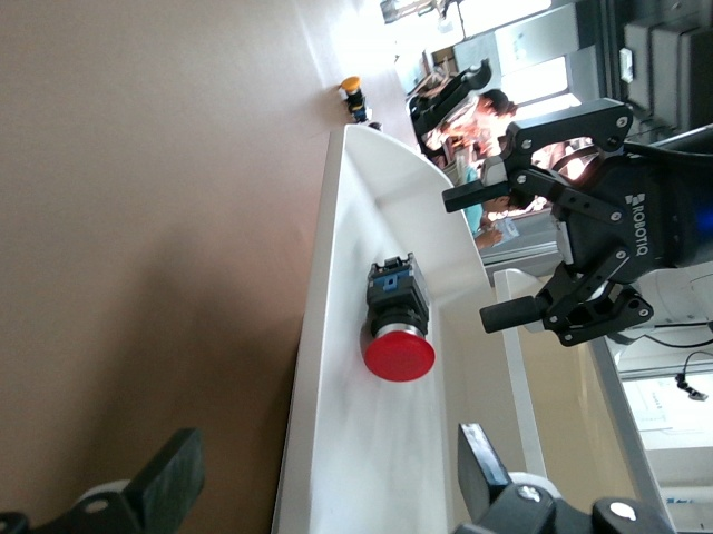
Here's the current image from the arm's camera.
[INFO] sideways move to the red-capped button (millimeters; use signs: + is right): 31
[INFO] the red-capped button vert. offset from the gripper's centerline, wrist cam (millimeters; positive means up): 11
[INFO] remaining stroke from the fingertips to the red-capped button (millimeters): 70
